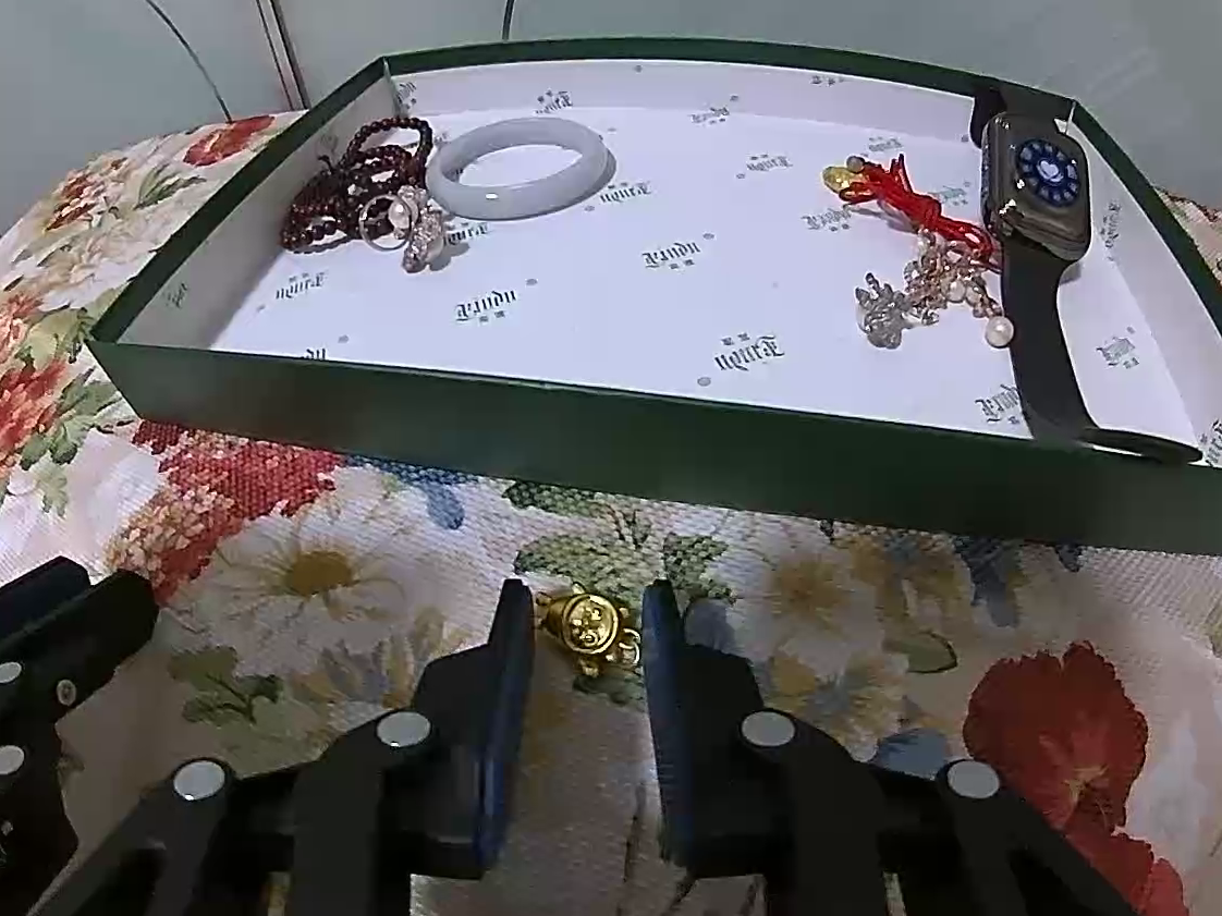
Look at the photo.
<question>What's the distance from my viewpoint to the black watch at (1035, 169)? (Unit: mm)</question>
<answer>Looks like 166 mm.</answer>
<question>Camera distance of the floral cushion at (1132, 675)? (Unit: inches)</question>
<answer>Roughly 4.1 in from the viewpoint.</answer>
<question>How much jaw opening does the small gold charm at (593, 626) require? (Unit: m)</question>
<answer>Somewhere near 0.014 m.</answer>
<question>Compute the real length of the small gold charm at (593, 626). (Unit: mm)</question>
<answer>around 20 mm</answer>
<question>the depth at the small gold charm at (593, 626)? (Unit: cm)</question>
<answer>That's 12.7 cm.</answer>
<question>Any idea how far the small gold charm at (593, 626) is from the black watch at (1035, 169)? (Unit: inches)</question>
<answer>It comes to 7.5 in.</answer>
